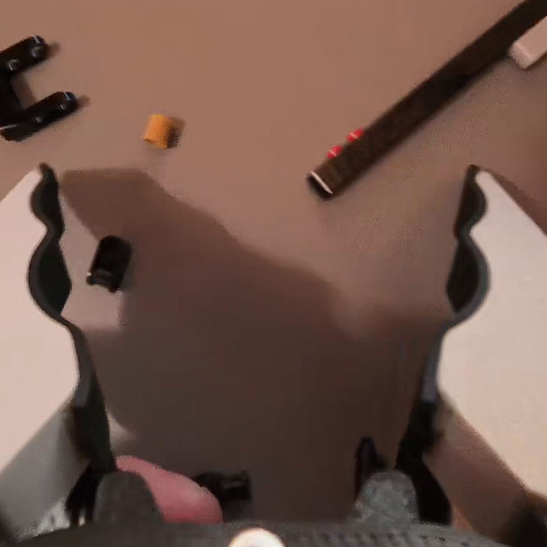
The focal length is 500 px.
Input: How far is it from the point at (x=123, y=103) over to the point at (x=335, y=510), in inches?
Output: I'd say 5.1 in.
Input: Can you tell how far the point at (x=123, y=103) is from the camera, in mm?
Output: Close to 148 mm.
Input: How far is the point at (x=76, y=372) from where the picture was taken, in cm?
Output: About 7.5 cm from the camera.
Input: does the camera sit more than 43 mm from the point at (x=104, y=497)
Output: Yes.
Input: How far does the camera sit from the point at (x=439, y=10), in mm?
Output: Somewhere near 150 mm.
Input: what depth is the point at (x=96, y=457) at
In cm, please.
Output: About 8.1 cm.
